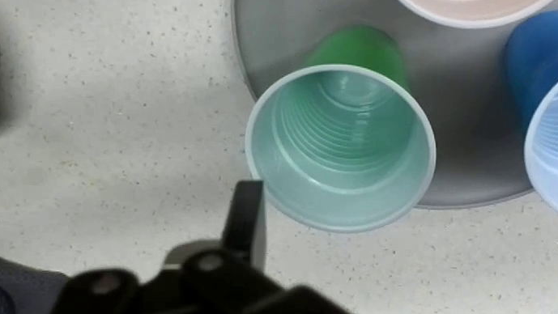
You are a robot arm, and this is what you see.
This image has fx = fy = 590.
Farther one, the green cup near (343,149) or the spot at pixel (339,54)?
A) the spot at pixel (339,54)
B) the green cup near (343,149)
B
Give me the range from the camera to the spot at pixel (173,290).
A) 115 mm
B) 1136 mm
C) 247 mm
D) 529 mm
A
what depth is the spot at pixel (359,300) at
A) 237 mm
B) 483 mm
B
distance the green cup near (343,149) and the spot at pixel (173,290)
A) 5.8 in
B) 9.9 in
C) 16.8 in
B
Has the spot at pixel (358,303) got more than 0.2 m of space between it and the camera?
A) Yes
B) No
A
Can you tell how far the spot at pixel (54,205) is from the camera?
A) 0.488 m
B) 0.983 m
A
